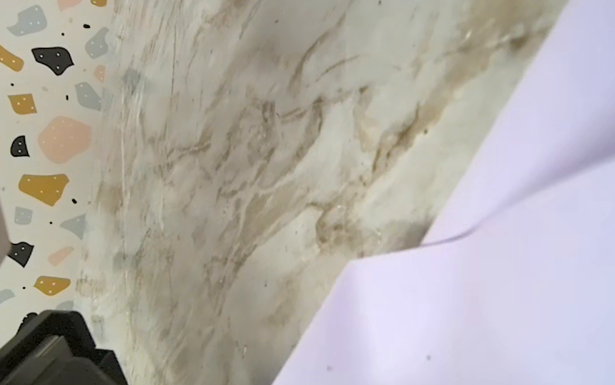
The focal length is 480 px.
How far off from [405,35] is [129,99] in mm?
367

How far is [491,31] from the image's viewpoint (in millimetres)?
95

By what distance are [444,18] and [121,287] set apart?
32.9 centimetres

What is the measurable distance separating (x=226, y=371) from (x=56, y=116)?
573 mm

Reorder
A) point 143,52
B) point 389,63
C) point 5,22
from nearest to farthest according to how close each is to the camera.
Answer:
1. point 389,63
2. point 143,52
3. point 5,22

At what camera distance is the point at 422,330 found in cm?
9.2

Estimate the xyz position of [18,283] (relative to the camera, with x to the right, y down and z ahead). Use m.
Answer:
(-0.375, 0.116, 0.651)

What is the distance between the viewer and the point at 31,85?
0.638 m

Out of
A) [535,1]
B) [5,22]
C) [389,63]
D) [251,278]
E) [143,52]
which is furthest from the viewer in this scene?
[5,22]

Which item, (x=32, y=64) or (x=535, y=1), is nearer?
(x=535, y=1)

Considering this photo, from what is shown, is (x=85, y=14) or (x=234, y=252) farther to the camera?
(x=85, y=14)

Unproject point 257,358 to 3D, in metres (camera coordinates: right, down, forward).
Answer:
(-0.016, 0.053, 0.159)

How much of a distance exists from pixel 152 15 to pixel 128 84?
81 mm

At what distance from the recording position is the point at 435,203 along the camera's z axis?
0.099 metres

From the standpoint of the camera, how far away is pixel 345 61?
0.140 meters

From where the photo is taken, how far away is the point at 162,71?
1.114 ft

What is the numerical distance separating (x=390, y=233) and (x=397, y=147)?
19 mm

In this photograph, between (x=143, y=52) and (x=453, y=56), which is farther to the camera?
(x=143, y=52)

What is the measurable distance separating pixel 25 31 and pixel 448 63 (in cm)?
66.0

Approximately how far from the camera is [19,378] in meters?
0.146

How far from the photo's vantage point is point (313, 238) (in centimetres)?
13.9

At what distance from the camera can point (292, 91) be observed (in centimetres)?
16.6

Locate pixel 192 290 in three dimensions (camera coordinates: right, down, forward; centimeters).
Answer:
(-5.2, 4.4, 22.5)
